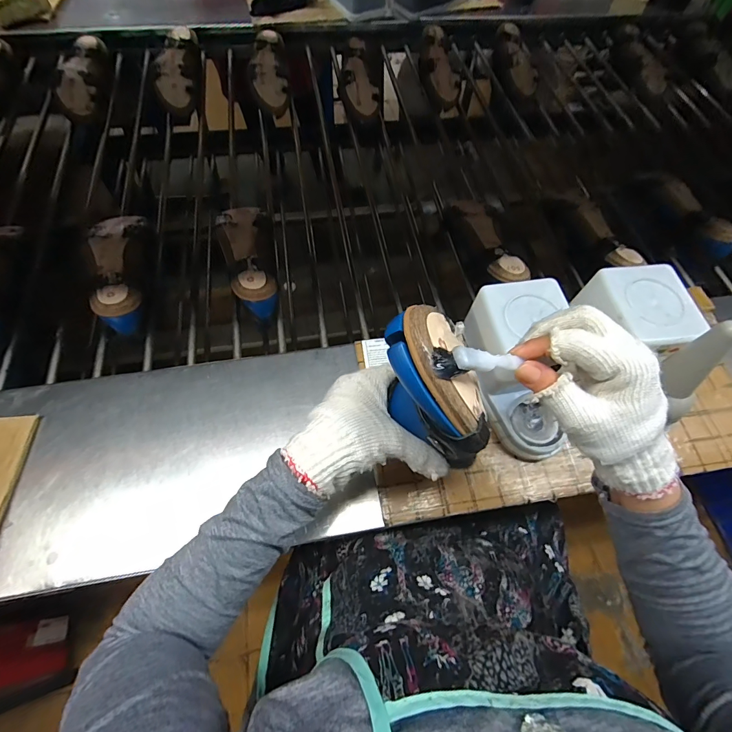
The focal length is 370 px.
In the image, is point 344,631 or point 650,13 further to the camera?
point 650,13

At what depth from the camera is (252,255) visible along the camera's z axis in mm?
567

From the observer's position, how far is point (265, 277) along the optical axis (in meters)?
0.54

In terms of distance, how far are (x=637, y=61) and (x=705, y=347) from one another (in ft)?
3.16

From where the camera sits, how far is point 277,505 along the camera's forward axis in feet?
0.91

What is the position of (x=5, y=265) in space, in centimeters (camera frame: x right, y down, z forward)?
(-54.3, -15.1, 56.4)

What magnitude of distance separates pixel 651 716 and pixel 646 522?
12.4 cm

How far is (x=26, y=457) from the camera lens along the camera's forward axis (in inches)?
17.12

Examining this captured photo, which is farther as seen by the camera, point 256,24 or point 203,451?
point 256,24

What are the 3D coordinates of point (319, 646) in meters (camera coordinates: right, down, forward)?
(-0.044, 0.266, 0.355)

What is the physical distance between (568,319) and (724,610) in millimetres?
252

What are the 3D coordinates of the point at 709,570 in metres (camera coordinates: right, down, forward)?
(0.257, 0.153, 0.281)

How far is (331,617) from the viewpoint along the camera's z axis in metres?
0.38

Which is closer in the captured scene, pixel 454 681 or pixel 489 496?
pixel 454 681

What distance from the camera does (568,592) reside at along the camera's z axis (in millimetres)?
462

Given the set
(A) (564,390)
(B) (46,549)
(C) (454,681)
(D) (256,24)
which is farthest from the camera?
(D) (256,24)

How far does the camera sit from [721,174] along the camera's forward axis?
0.79 m

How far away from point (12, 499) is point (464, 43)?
1405mm

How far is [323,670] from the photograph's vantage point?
0.670 ft

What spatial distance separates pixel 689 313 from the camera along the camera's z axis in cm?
42.7

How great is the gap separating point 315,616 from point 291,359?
295 mm

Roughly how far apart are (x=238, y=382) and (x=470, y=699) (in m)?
0.39

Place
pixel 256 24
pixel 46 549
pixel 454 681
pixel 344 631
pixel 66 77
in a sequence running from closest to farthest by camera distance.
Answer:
1. pixel 454 681
2. pixel 344 631
3. pixel 46 549
4. pixel 66 77
5. pixel 256 24
